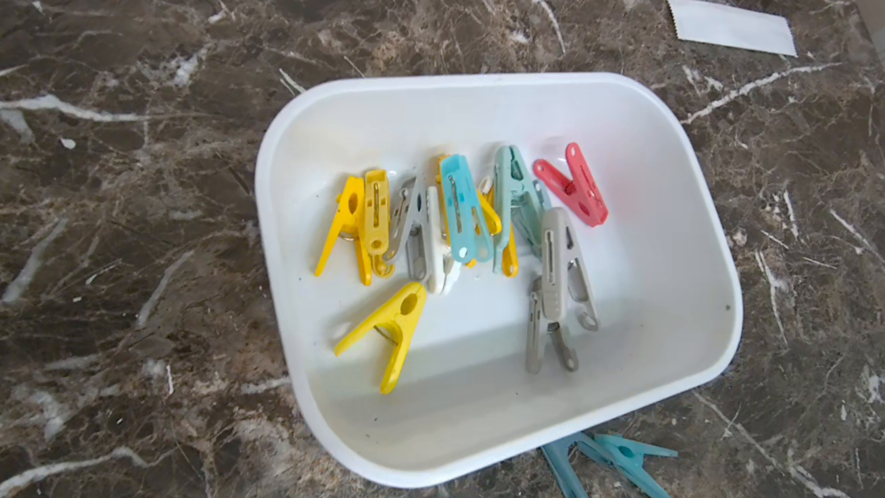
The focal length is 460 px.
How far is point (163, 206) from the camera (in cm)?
22.6
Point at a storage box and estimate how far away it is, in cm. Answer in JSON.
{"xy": [672, 281], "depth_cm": 27.9}
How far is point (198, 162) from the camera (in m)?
0.236
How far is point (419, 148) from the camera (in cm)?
26.1
